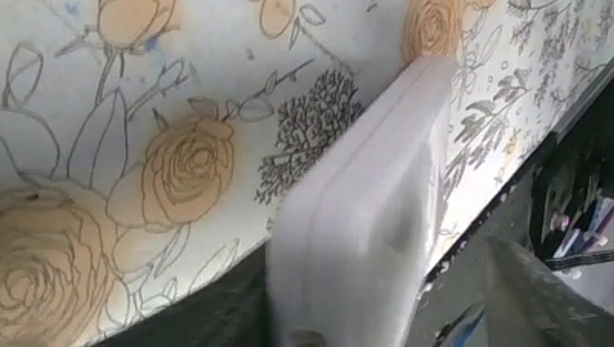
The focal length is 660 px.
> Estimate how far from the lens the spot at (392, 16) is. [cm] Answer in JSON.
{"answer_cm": 19.7}
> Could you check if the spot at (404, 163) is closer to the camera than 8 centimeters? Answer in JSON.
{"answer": false}
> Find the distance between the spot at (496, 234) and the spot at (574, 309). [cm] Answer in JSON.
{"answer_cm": 23.3}
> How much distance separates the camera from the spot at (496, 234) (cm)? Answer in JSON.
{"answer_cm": 32.1}
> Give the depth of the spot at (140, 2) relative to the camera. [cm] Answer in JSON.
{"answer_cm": 13.1}
